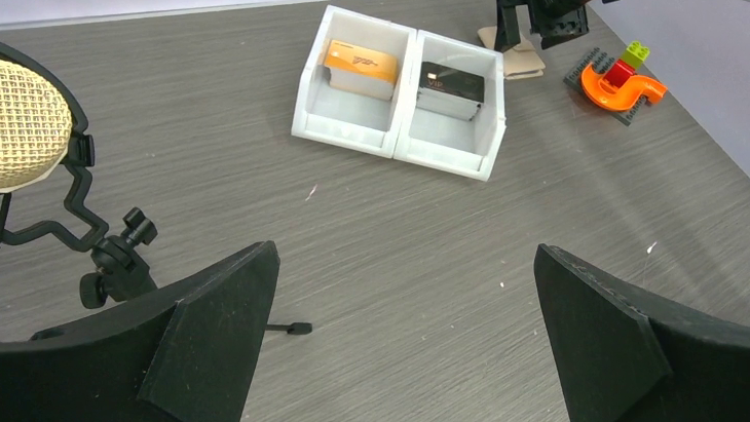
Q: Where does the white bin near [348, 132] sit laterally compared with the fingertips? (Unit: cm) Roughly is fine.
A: 7 left
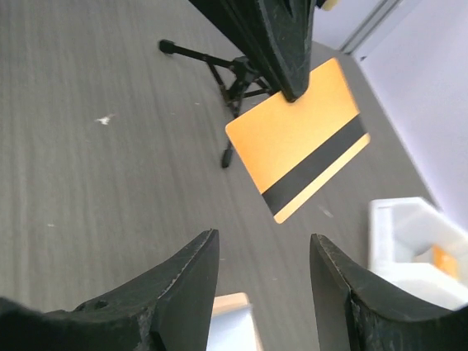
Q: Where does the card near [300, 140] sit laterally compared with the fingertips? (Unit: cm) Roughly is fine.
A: 2 right
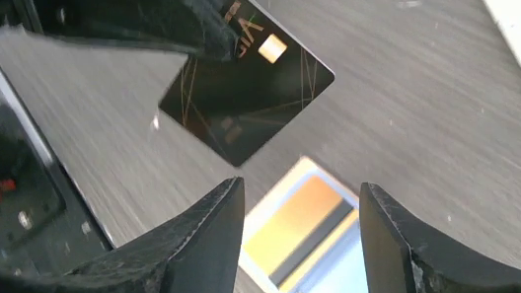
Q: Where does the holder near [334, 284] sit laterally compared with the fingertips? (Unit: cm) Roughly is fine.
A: 2 right
